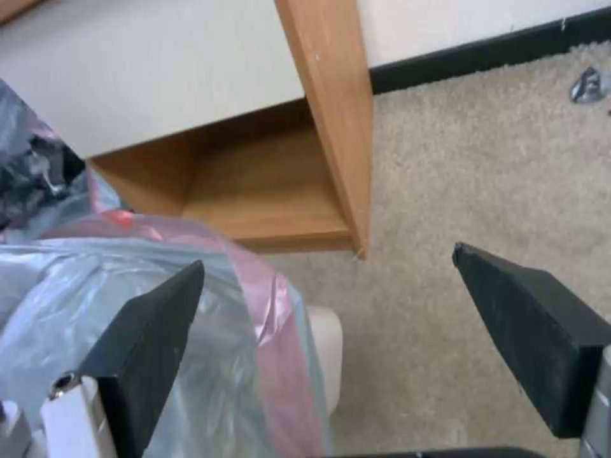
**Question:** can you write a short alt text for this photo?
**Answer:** a gripper's view of a plastic bag beside a wooden cabinet on a carpeted floor.

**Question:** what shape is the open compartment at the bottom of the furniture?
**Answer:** it's a rectangular, box-like opening.

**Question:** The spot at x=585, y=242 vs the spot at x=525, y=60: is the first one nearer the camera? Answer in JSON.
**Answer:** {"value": true}

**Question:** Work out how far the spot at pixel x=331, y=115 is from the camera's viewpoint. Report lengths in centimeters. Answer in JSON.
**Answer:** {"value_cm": 38.7}

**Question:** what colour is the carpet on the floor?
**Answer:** the carpet is beige.

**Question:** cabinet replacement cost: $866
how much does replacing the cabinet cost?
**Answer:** replacing the cabinet costs $866.

